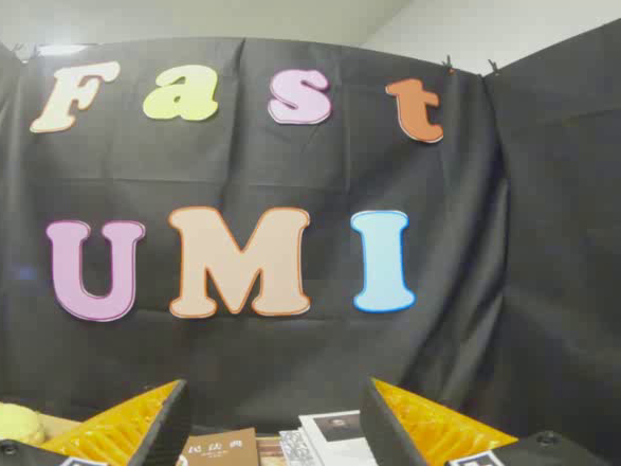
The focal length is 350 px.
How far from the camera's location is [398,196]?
1048mm

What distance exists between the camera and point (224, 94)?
1066mm

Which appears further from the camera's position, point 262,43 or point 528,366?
point 262,43

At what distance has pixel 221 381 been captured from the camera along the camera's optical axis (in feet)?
2.826

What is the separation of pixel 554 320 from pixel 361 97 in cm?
100.8

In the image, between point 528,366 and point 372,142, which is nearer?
point 528,366

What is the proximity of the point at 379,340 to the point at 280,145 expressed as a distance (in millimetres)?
727

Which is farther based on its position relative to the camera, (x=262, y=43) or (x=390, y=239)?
(x=262, y=43)

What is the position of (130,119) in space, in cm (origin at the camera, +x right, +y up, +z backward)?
(-59.3, 45.0, -100.0)

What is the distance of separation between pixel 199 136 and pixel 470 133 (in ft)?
3.037

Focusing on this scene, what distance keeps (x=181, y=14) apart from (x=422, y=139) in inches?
67.28

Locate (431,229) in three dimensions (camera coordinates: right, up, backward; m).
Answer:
(0.372, 0.016, -1.028)

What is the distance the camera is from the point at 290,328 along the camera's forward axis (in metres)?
0.923

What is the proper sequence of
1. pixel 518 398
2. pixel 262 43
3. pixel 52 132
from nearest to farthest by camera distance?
pixel 518 398 < pixel 52 132 < pixel 262 43

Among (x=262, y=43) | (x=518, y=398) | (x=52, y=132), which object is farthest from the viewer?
(x=262, y=43)

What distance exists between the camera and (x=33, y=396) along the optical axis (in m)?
0.700

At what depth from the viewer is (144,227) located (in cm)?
92.7

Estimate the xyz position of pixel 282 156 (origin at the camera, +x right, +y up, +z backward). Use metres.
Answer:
(-0.082, 0.271, -1.043)

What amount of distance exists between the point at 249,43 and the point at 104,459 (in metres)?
1.414

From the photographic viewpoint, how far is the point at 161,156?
98.6 cm

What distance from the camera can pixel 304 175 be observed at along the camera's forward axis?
3.398ft

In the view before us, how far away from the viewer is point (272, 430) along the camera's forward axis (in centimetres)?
82.7

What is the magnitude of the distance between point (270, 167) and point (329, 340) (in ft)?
1.977
